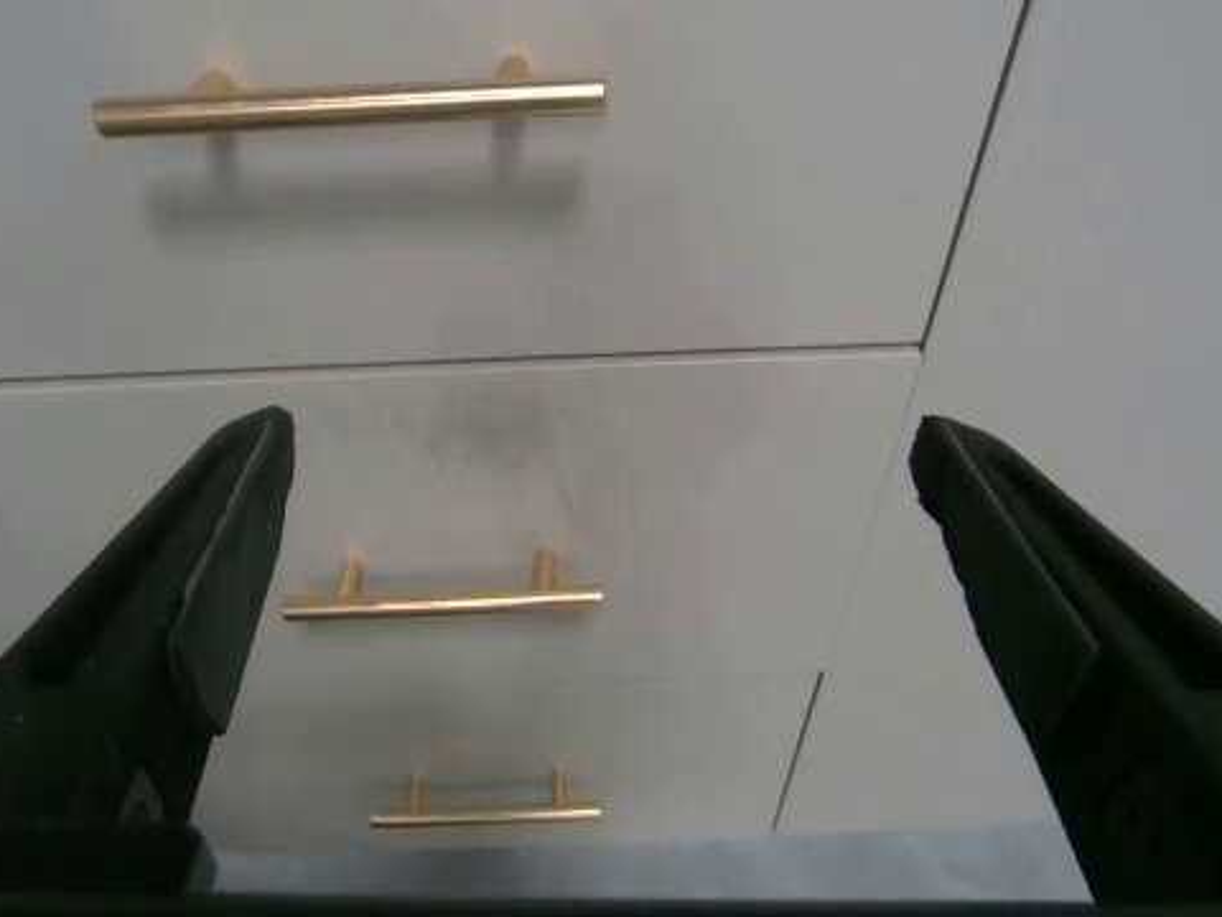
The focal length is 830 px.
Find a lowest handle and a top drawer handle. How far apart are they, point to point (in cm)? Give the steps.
Lowest handle: pixel (490, 813), depth ≈ 54.0 cm
Top drawer handle: pixel (350, 108), depth ≈ 21.2 cm
Offset in the image plane ≈ 32.3 cm
Depth offset = 54.0 − 21.2 = 32.8 cm
Straight-line distance = √(offset in the image plane² + depth offset²) = √(32.3² + 32.8²) = 46.0 cm
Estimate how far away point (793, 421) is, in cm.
32.4
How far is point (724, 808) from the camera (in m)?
0.580
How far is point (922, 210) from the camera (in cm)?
26.5
